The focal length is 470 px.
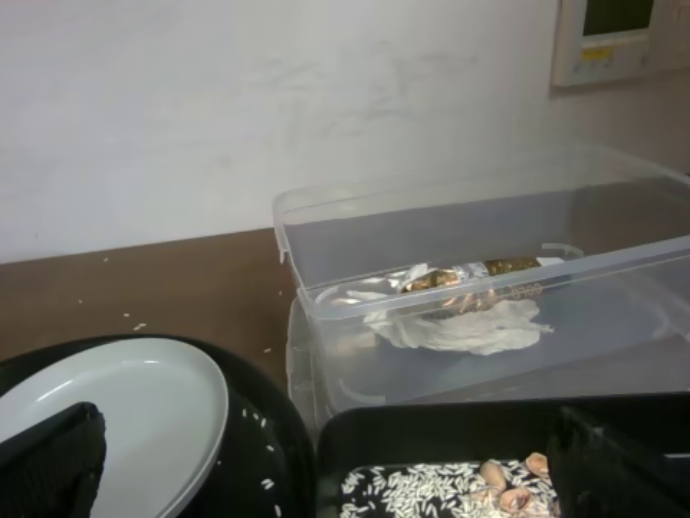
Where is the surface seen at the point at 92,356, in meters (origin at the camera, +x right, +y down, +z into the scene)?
(-0.207, 0.080, 0.372)

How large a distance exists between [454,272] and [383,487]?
0.591 feet

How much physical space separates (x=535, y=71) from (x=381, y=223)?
31.7cm

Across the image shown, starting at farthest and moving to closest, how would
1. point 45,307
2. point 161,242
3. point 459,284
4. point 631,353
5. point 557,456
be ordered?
point 161,242 → point 45,307 → point 631,353 → point 459,284 → point 557,456

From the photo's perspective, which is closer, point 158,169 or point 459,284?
point 459,284

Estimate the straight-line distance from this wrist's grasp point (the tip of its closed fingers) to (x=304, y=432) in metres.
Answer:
0.21

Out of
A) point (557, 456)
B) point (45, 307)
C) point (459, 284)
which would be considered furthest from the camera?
point (45, 307)

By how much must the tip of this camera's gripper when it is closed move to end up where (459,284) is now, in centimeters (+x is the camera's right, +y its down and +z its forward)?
(7.2, -2.0, 18.4)

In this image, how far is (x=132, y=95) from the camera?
53.6cm

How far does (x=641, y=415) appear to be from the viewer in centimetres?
28.1

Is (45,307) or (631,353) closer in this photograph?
(631,353)

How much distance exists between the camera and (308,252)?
1.493 feet

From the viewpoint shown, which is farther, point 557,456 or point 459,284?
point 459,284

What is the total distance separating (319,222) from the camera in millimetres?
446

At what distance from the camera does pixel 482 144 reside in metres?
0.63

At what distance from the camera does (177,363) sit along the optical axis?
14.43 inches

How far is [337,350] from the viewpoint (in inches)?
11.96

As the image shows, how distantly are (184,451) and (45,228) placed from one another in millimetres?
440

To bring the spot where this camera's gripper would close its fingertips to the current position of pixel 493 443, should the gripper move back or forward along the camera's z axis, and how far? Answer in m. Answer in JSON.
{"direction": "forward", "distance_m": 0.194}

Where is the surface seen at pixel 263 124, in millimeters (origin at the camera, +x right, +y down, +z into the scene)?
(-101, -167, 576)

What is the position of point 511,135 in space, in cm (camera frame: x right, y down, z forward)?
(22.2, -16.5, 63.4)

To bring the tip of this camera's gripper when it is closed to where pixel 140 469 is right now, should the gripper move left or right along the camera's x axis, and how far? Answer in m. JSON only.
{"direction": "left", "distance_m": 0.128}

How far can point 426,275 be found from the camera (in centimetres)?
39.1

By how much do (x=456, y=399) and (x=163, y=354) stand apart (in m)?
0.23

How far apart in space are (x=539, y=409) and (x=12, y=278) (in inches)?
24.25

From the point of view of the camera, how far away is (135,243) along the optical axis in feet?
2.04

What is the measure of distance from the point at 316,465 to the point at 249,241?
38.7cm
